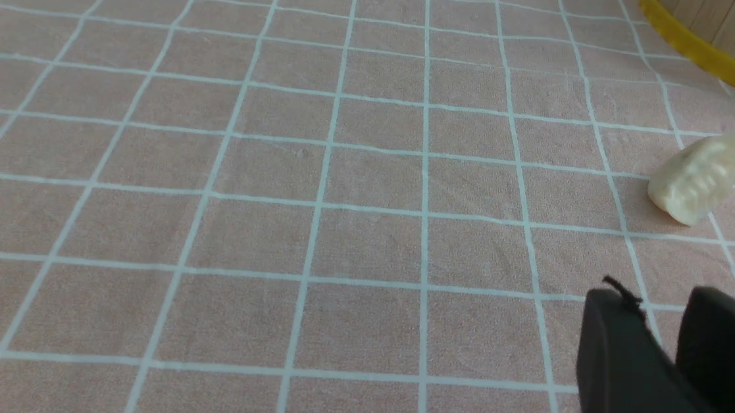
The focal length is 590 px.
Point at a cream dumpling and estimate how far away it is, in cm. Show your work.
Location: (697, 177)
Endpoints: (681, 151), (725, 197)
Apparent size = √((725 - 681)² + (197 - 151)²) = 64 px
Physical size ≈ 3.2 cm
Distance from the camera = focal length · physical size / apparent size = 590 · 3.2 / 64 = 29.5 cm
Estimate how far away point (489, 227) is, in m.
0.272
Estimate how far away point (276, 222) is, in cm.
25.8
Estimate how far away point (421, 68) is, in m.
0.352
